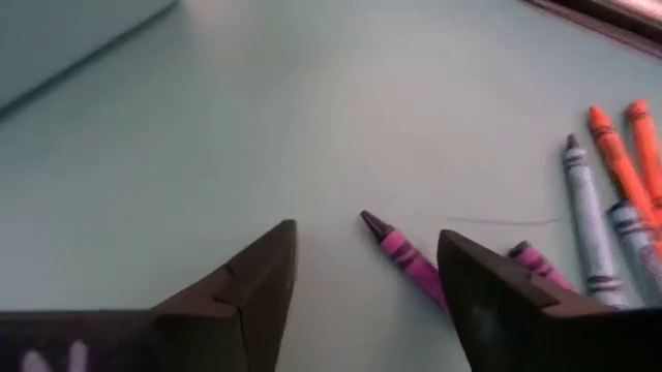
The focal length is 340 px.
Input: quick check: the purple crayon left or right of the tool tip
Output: Right
